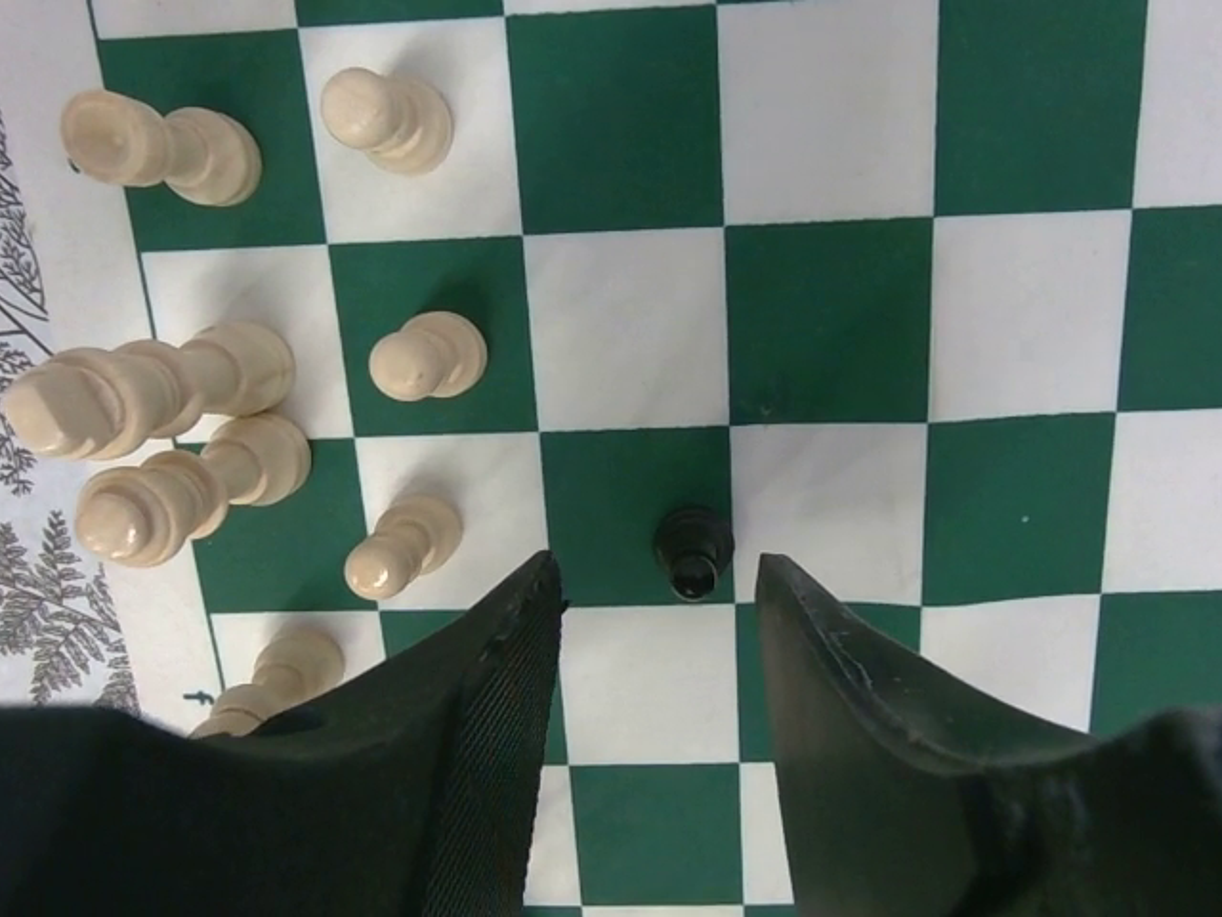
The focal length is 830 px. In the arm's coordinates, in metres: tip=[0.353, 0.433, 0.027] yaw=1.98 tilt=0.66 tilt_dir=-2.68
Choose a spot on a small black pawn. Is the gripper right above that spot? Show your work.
Small black pawn: pixel (694, 543)
Spot straight below the gripper: (661, 558)
Error right in the image ≈ 0.006 m
Error up in the image ≈ 0.002 m
Image right, in the arm's axes = (cos(yaw), sin(yaw)) = (cos(1.98), sin(1.98)) = (-0.398, 0.917)
Image up, in the arm's axes = (-sin(yaw), cos(yaw)) = (-0.917, -0.398)
Move = error right × image right + error up × image up = 0.006 × (-0.398, 0.917) + 0.002 × (-0.917, -0.398) = (-0.004, 0.005) m
New position = tip + move = (0.353, 0.433) + (-0.004, 0.005) = (0.349, 0.438) m
Distance to move = √((-0.004)² + 0.005²) = 0.006 m
Lined up (within 0.02 m)? 0.006 < 0.02, so yes
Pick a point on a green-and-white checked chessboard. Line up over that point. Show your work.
Green-and-white checked chessboard: pixel (951, 281)
Spot straight below the gripper: (661, 558)
Error right in the image ≈ 0.053 m
Error up in the image ≈ 0.050 m
Image right, in the arm's axes = (cos(yaw), sin(yaw)) = (cos(1.98), sin(1.98)) = (-0.398, 0.917)
Image up, in the arm's axes = (-sin(yaw), cos(yaw)) = (-0.917, -0.398)
Move = error right × image right + error up × image up = 0.053 × (-0.398, 0.917) + 0.050 × (-0.917, -0.398) = (-0.067, 0.029) m
New position = tip + move = (0.353, 0.433) + (-0.067, 0.029) = (0.286, 0.462) m
Distance to move = √((-0.067)² + 0.029²) = 0.073 m
Lined up before the move (within 0.02 m)? 0.073 ≥ 0.02, so no
